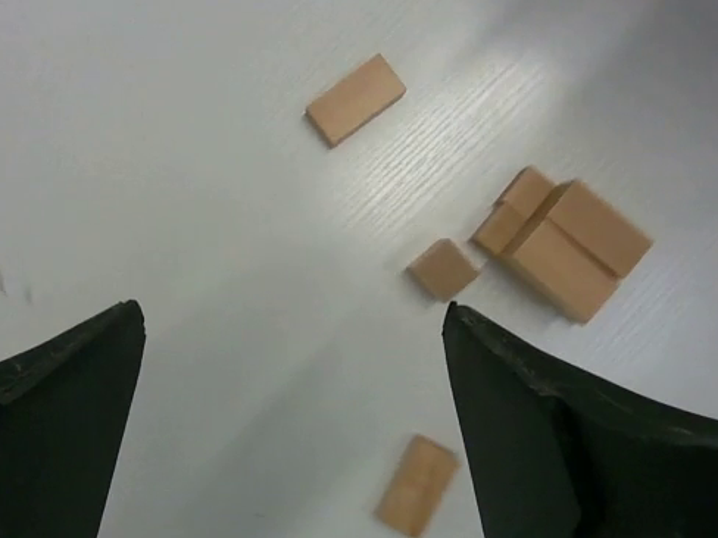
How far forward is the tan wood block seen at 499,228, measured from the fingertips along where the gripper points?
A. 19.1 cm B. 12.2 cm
B
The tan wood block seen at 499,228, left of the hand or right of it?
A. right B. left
A
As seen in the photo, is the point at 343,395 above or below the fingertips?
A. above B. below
B
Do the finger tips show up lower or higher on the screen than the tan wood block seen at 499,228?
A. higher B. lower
B
